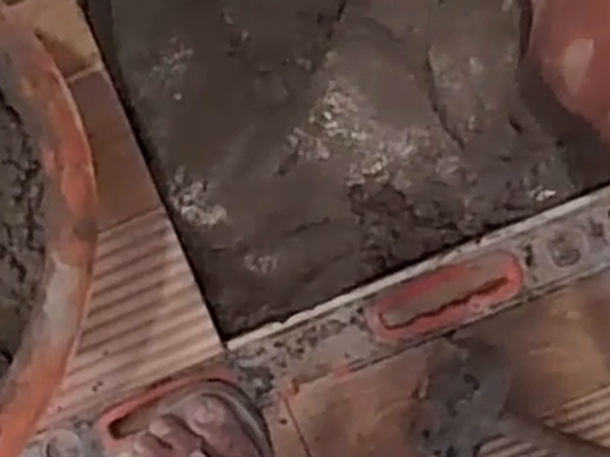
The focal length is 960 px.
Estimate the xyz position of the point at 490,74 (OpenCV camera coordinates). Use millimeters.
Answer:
(111, -93, 604)

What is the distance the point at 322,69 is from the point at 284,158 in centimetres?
5.9

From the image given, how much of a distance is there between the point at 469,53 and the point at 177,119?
0.603 feet

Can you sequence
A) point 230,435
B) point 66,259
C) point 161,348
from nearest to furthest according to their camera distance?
point 66,259, point 161,348, point 230,435

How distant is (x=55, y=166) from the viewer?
41.2 centimetres

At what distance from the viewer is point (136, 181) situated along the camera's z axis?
0.604 metres

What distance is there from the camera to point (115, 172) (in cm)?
60.4

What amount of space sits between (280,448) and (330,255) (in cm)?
27.0

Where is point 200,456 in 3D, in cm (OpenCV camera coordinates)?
(-8.3, 18.2, 75.4)

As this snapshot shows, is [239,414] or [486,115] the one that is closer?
[486,115]

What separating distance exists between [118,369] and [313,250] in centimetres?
14.5

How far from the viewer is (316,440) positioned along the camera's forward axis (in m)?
0.810

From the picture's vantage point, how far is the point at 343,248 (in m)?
0.606

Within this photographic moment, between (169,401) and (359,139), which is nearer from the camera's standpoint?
(359,139)

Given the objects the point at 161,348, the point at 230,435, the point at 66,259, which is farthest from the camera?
the point at 230,435

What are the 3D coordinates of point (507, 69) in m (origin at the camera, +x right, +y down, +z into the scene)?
(0.121, -0.095, 0.602)

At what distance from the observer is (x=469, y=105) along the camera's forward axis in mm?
604

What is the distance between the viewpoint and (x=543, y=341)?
0.805 metres

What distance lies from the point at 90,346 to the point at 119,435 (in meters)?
0.232

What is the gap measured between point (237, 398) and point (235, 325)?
17.8 cm

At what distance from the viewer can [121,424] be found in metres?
0.800

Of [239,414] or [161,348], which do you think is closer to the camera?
[161,348]

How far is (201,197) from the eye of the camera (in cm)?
60.5
